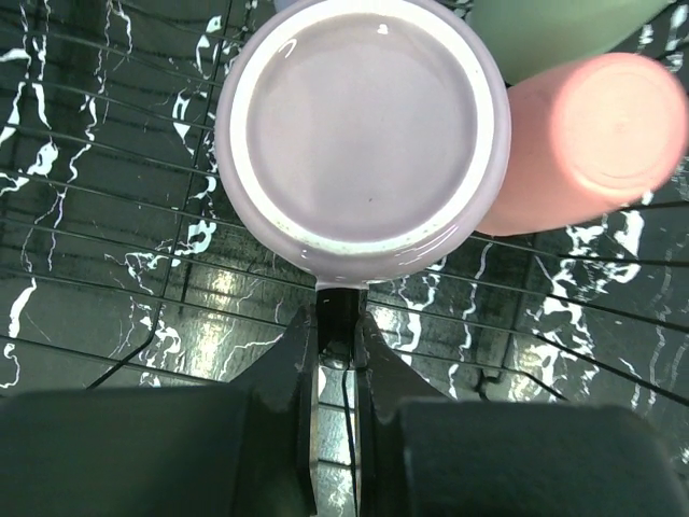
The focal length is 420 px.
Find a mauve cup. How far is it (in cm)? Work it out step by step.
Location: (362, 124)
Opposite edges: (215, 144), (508, 144)
Span in the image = 508 - 215 = 293 px
True span ≈ 8.1 cm
Depth = focal length · true span / span in the image = 420 · 8.1 / 293 = 11.6 cm
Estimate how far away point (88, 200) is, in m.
0.265
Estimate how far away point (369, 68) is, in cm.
11.8
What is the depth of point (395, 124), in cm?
11.7
